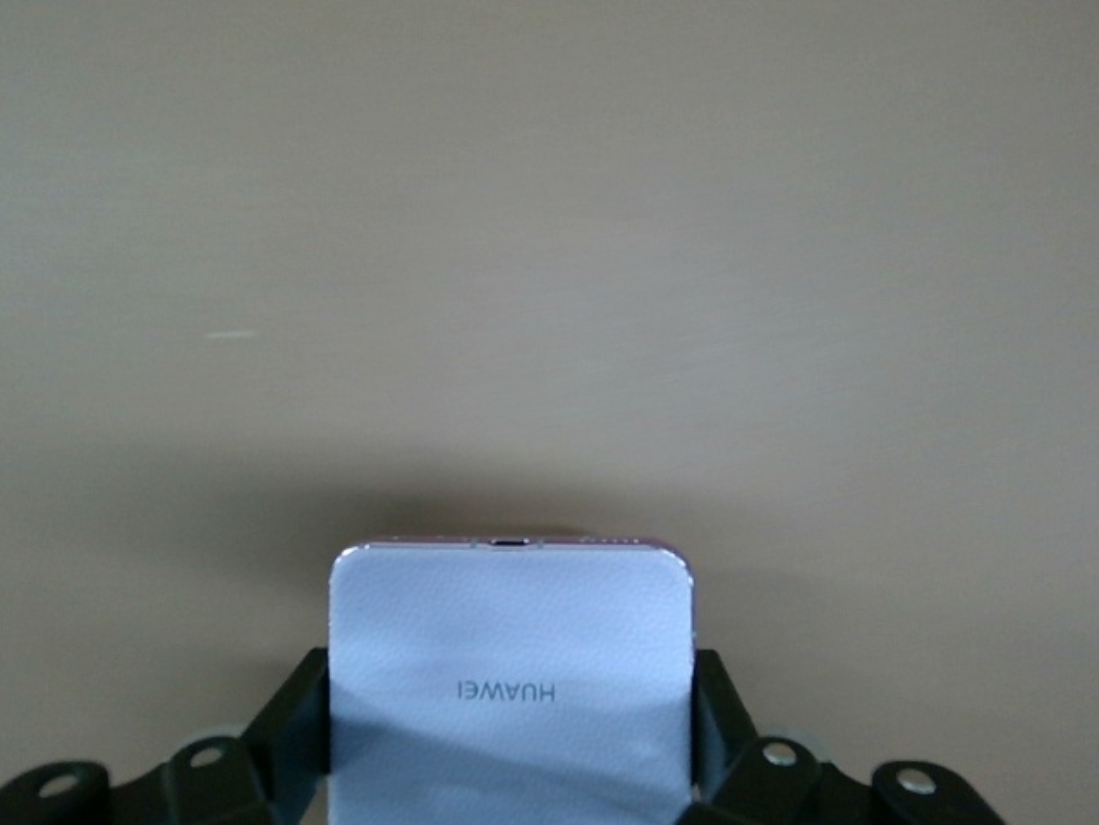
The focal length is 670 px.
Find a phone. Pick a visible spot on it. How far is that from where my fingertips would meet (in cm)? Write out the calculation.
Where the fingertips would meet: pixel (513, 672), depth ≈ 16.4 cm
Phone: pixel (509, 674), depth ≈ 12.8 cm
Ahead = object depth − fingertip depth = 12.8 − 16.4 = -3.6 cm
Right of the fingertips ≈ 0.1 cm
Down from the fingertips ≈ -1.3 cm
Straight-line distance = √(ahead² + right² + down²) = √((-3.6)² + 0.1² + (-1.3)²) = 3.8 cm
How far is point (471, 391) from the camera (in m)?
0.19
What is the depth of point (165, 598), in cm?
18.5
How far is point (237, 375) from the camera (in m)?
0.19
